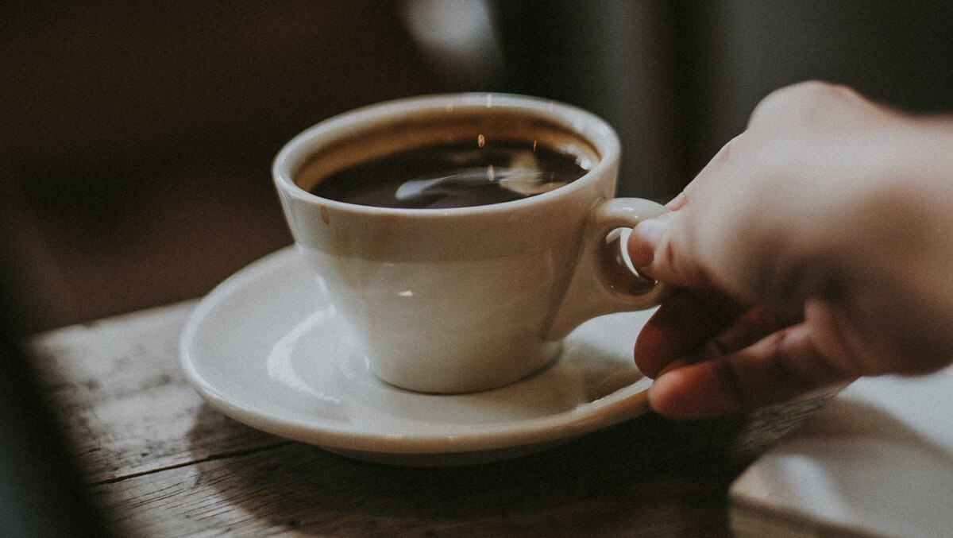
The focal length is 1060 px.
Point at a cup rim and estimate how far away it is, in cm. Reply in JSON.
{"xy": [449, 101], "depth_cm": 33.2}
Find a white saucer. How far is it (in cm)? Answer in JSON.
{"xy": [378, 419], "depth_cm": 26.8}
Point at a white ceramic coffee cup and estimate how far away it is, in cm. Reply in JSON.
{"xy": [465, 253], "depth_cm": 25.4}
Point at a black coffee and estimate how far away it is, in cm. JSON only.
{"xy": [456, 175], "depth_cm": 31.2}
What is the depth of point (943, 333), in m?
0.200
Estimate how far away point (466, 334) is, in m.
0.270
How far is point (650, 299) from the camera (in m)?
0.269
